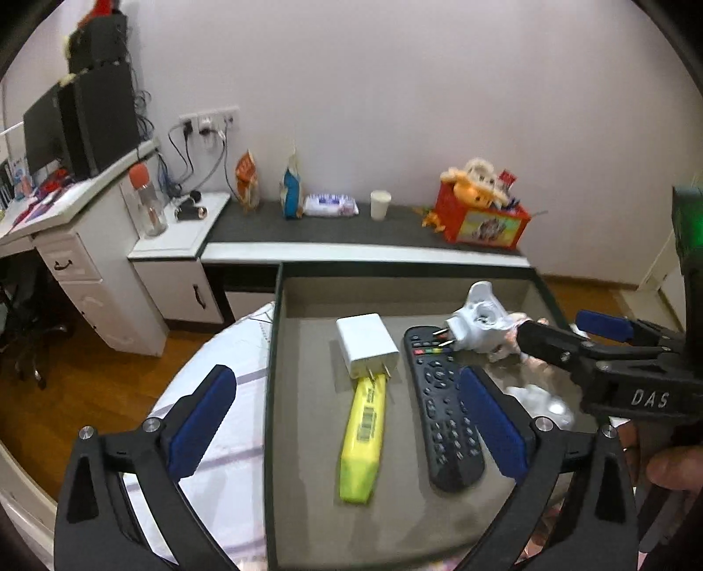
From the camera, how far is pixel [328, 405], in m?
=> Estimated at 0.20 m.
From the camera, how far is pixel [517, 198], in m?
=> Estimated at 1.02 m.
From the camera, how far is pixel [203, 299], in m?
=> Estimated at 0.88 m.
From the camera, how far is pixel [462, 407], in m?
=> Estimated at 0.19 m.
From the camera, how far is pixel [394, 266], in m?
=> Estimated at 0.24 m.
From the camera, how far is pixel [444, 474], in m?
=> Estimated at 0.15 m.
